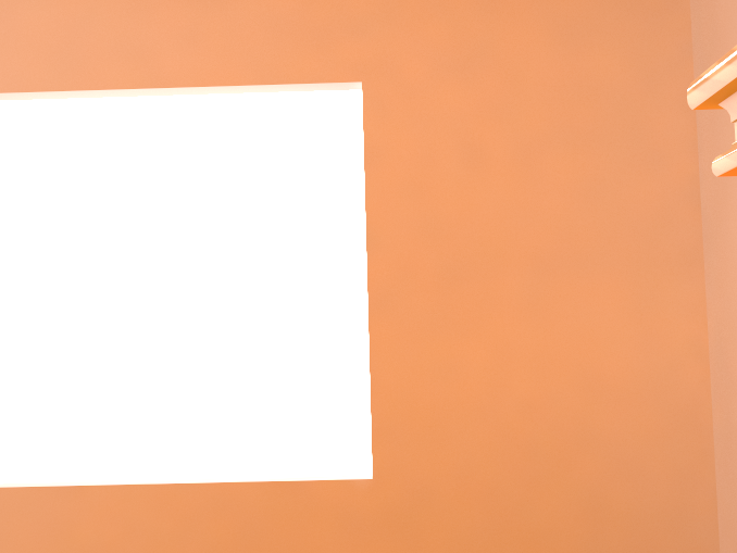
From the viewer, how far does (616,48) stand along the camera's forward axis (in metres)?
3.34

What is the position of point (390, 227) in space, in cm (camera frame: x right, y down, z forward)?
(8, -17, 330)

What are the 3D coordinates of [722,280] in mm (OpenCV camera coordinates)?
(1137, 14, 3126)

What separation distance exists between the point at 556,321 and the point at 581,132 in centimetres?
66

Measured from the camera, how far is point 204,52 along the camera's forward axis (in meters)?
3.34

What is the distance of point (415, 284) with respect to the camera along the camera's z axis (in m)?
3.28

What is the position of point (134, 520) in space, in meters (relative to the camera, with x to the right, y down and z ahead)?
(-0.79, 0.82, 3.22)

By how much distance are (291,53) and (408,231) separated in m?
0.74

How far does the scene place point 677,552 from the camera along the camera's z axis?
127 inches

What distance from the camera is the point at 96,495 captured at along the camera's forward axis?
323cm

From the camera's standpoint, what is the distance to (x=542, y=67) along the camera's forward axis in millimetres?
3340

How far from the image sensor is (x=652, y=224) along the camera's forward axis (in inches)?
130

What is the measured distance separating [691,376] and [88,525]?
2087mm

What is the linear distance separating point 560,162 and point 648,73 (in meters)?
0.44

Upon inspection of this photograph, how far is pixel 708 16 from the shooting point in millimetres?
3187

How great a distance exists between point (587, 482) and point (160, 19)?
216cm

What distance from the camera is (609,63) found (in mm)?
3341

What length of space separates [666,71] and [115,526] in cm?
243
